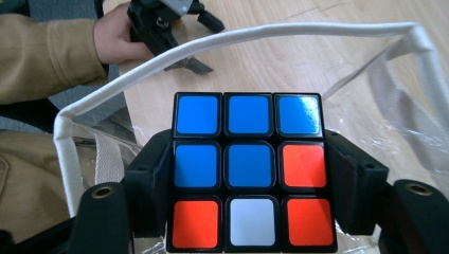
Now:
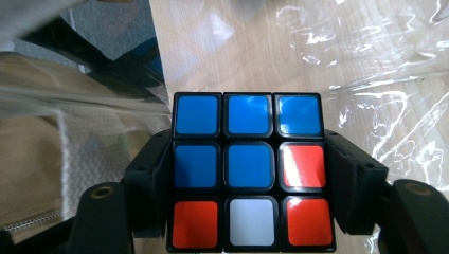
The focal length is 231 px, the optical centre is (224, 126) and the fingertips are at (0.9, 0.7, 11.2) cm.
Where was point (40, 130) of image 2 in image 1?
[41, 178]
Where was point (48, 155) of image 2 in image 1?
[44, 195]
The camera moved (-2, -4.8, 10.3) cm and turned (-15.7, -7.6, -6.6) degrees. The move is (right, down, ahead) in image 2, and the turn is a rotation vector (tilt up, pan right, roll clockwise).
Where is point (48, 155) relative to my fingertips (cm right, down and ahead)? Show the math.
In image 1: (44, 195)
Lens distortion: small
With the camera's turn undone = (44, 195) rotated by (15.7, 7.6, 6.6) degrees = (91, 110)
Parallax in y = 110 - 155 = -45 px
Pixels from centre = 110 - 126 = -16 px
Depth = (focal length * move down - pixels from centre * move ahead) / parallax = (231 * (-4.8) - (-16) * 10.3) / (-45) = (-1108.8 - (-164.8)) / (-45) = -944 / (-45) = 21.0 cm
Right of the camera ≈ -16.2 cm
Down from the camera ≈ 2.6 cm
Offset = (right, down, depth) - fingertips = (-16.2, 2.6, 21.0) - (0.9, 0.7, 11.2) = (-17.1, 1.9, 9.8) cm
Is that point where the fingertips would close? no
